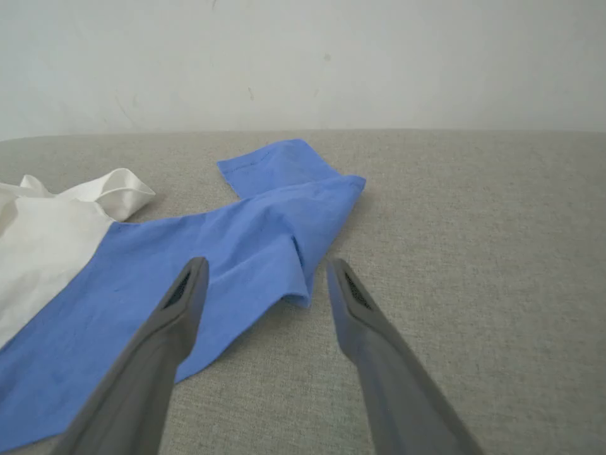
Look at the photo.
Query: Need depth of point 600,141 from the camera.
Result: About 34.8 cm.
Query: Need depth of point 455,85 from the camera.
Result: About 45.6 cm.
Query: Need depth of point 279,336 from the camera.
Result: About 19.0 cm.
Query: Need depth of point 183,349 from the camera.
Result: About 8.0 cm.
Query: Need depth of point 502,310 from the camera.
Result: About 20.3 cm.
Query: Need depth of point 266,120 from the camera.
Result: About 53.9 cm.
